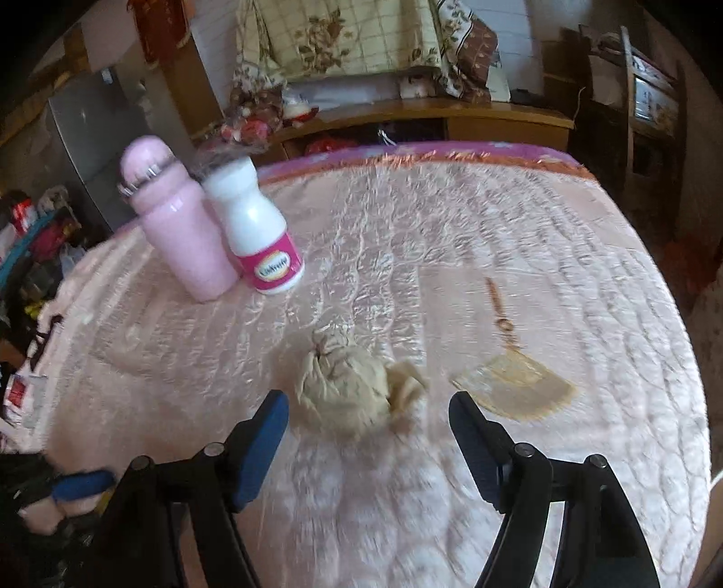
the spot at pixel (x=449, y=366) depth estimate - 15.3 centimetres
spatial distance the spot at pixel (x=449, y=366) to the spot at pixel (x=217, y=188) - 18.8 centimetres
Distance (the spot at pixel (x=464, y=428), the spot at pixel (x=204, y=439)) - 16.2 centimetres
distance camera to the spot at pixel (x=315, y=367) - 12.8 centimetres
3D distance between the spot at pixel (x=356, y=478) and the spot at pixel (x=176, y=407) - 15.1 centimetres
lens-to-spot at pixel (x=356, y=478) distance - 12.4 centimetres
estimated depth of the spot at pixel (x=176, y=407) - 17.2 centimetres
